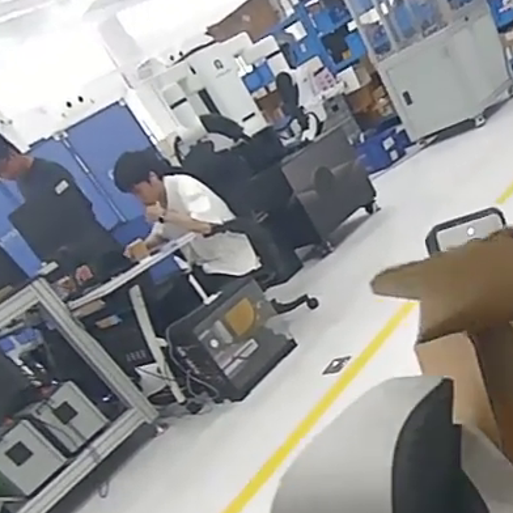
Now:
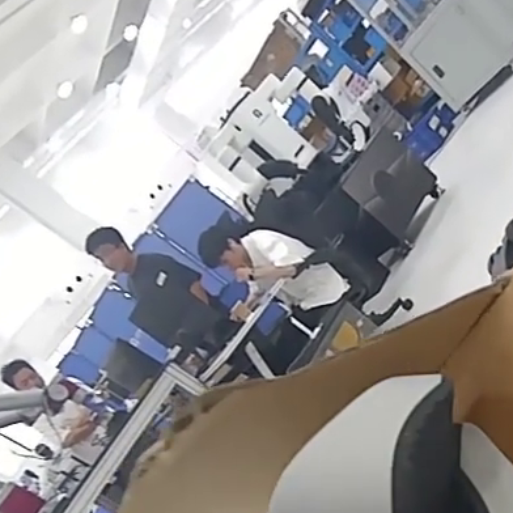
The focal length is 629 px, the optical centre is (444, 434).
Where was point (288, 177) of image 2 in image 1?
[230, 137]
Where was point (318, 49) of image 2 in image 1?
[296, 30]
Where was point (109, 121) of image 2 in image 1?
[49, 13]
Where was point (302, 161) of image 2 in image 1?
[249, 128]
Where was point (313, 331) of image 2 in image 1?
[209, 297]
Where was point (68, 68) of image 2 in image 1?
out of view
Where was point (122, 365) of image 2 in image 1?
out of view
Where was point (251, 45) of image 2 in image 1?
out of view
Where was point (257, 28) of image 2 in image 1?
out of view
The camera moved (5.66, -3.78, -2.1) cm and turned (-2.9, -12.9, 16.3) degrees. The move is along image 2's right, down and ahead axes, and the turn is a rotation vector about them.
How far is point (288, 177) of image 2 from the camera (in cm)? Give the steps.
Match in image 1: (230, 137)
Lens distortion: too large to triangulate
Depth: about 413.7 cm
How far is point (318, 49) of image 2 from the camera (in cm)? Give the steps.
Match in image 1: (296, 30)
Lens distortion: too large to triangulate
Depth: about 589.3 cm
